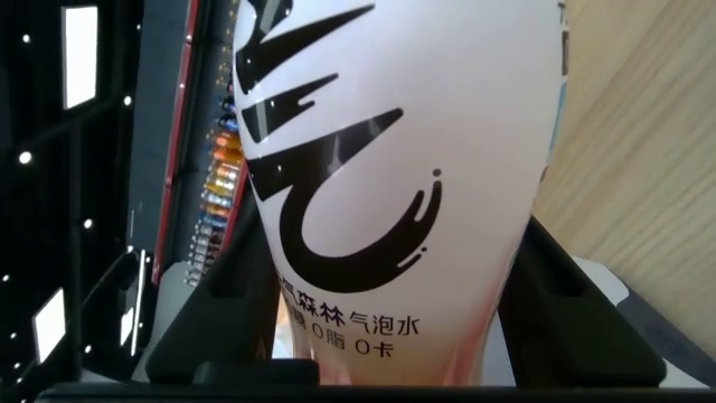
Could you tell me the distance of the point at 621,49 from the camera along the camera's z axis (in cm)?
22.6

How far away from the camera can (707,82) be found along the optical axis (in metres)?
0.171

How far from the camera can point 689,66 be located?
0.596 ft

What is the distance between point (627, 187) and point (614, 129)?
0.040 meters

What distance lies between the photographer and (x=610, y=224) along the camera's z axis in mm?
197

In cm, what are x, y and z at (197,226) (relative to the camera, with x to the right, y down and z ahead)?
(-90.7, 13.8, 207.8)

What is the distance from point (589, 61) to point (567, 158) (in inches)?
2.85

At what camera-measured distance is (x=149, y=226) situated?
2127 mm

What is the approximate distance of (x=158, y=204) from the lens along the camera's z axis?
2.055 meters

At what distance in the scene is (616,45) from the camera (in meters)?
0.230

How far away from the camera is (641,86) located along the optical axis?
203 mm

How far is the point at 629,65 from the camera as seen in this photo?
21.6 centimetres

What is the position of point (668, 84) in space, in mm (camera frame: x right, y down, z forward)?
(162, -62, 188)

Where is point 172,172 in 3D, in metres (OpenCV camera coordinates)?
(-0.949, -0.153, 1.879)
